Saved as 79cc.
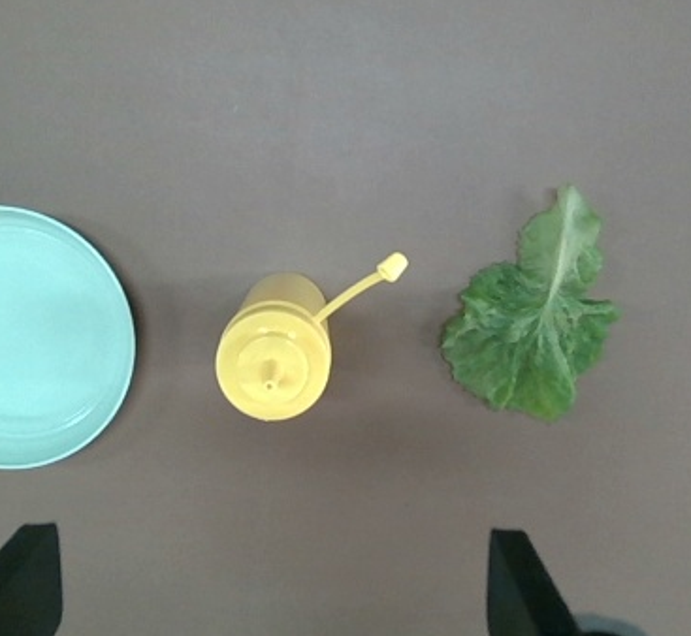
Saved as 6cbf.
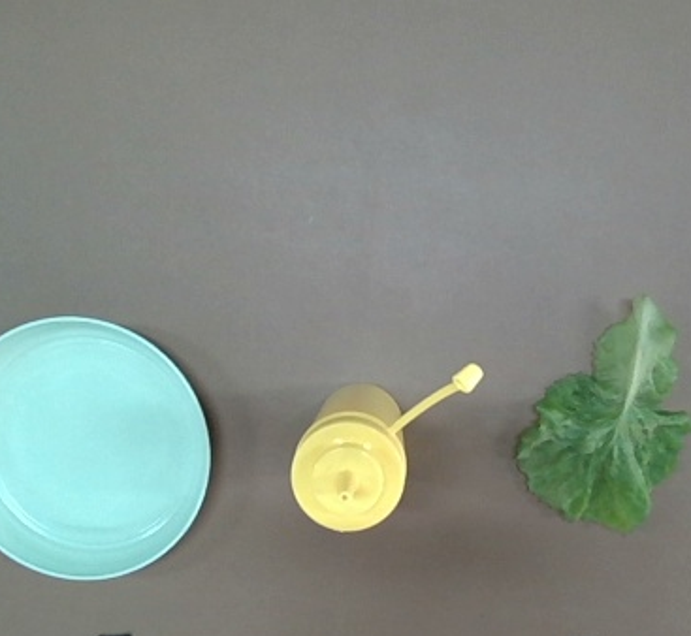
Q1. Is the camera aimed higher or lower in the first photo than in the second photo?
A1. lower

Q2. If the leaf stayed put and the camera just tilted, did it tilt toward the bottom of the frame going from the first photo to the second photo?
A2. no

